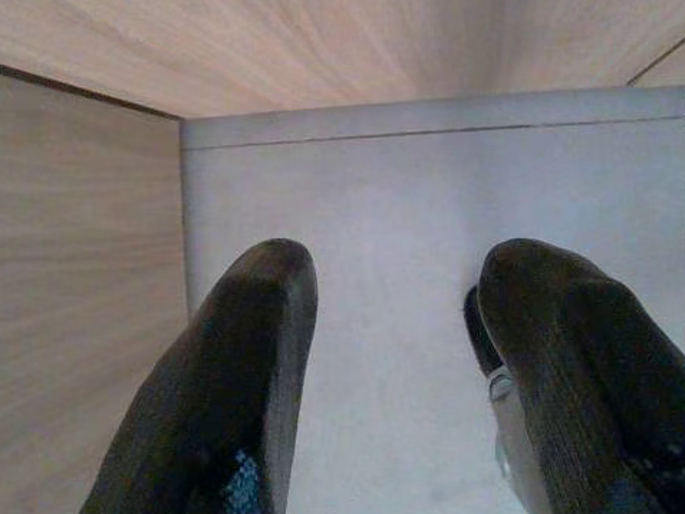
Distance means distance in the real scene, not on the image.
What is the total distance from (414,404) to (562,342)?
66.9 centimetres

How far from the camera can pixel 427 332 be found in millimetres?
702

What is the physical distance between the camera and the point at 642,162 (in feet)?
2.06

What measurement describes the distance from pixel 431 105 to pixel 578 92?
0.16m

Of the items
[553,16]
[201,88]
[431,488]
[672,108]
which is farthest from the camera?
[431,488]

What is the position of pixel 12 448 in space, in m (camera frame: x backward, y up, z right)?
(-0.458, -0.144, -0.248)

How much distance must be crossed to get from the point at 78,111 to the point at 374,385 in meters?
0.44

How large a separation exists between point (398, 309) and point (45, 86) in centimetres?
43.4

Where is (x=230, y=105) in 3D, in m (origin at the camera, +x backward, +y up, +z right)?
(-0.631, 0.164, -0.121)

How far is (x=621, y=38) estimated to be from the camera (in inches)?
16.29

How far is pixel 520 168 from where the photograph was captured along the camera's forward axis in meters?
0.65

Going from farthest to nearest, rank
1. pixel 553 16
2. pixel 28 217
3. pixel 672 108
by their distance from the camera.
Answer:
1. pixel 672 108
2. pixel 28 217
3. pixel 553 16

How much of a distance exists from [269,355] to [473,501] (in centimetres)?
72.6

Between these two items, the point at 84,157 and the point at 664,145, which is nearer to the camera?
the point at 84,157

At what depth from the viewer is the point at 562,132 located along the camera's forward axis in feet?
2.10

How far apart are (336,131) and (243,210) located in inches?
6.00

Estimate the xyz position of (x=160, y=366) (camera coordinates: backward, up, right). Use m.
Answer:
(-0.070, -0.013, -0.021)

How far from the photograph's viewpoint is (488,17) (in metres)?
0.36

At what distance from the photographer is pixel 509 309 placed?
0.299ft

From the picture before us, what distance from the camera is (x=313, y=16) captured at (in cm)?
34.6

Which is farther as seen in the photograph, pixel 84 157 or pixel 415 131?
pixel 415 131

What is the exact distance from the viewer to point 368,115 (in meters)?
0.68
